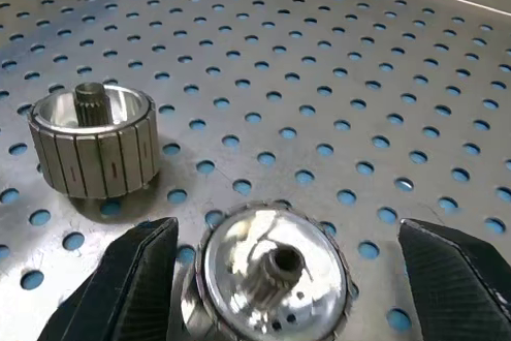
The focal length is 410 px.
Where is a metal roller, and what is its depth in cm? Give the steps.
Pixel: (94, 133)
Opposite edges: (35, 146), (156, 134)
Size in the image = √((156 − 35)² + (146 − 134)²) = 122 px
True size ≈ 3.3 cm
Depth = focal length × true size / size in the image = 410 × 3.3 / 122 = 11.1 cm
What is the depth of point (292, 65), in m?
0.177
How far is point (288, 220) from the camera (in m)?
0.096
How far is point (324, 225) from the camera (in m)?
0.127
